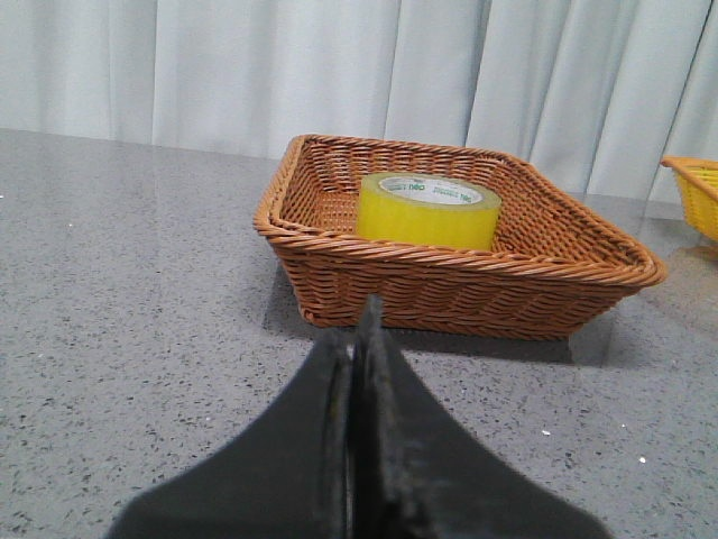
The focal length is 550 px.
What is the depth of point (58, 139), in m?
0.736
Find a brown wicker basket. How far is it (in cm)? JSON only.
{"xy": [559, 266], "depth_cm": 29.9}
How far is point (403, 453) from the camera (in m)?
0.070
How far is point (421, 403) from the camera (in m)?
0.087
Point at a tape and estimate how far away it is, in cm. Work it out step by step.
Pixel: (405, 207)
Opposite edges: (359, 202), (497, 217)
Apparent span = sqrt((497 - 359)^2 + (217 - 202)^2) = 139 px
Physical span ≈ 10.4 cm
Distance from the camera = focal length * physical span / apparent span = 550 * 10.4 / 139 = 41.2 cm
